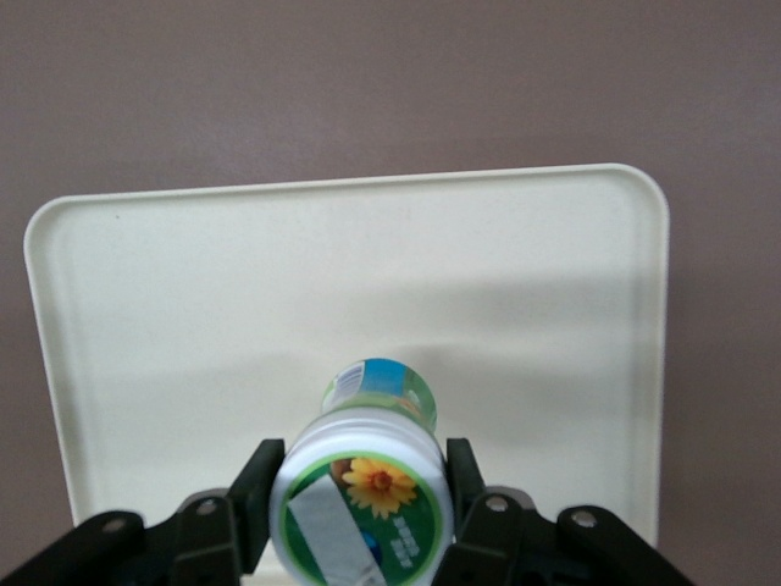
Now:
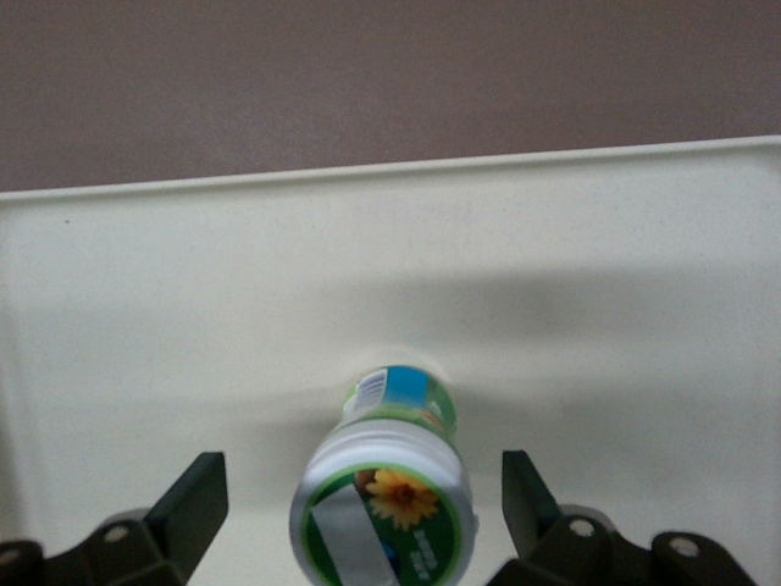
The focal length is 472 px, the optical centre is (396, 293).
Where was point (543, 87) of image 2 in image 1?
[460, 125]
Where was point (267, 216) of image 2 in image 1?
[266, 214]
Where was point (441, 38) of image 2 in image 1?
[389, 90]
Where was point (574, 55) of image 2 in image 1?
[481, 103]
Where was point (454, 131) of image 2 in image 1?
[398, 155]
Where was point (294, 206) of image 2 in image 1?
[285, 207]
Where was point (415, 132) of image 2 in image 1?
[371, 155]
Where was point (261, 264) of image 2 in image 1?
[261, 248]
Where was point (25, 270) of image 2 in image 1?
[85, 252]
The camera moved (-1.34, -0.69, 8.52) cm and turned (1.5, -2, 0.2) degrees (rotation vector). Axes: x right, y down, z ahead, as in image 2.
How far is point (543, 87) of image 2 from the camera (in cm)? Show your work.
In image 1: (460, 125)
Lens distortion: small
With the camera's turn undone = (460, 125) rotated by (-1.5, 2, -0.2) degrees = (476, 138)
Shift in x = 476 - 543 = -67 px
Pixels from centre = 476 - 396 = 80 px
Depth = (focal length * move right - pixels from centre * move ahead) / shift = (472 * (-1.34) - 80 * 8.52) / (-67) = (-632.48 - 681.6) / (-67) = -1314.08 / (-67) = 19.6 cm
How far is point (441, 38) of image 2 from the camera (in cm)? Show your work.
In image 1: (389, 90)
Lens distortion: small
With the camera's turn undone = (389, 90) rotated by (-1.5, 2, -0.2) degrees = (405, 104)
Shift in y = 104 - 38 = 66 px
Pixels from centre = 104 - 293 = -189 px
Depth = (focal length * move down - pixels from centre * move ahead) / shift = (472 * (-0.69) - (-189) * 8.52) / 66 = (-325.68 - (-1610.28)) / 66 = 1284.6 / 66 = 19.5 cm
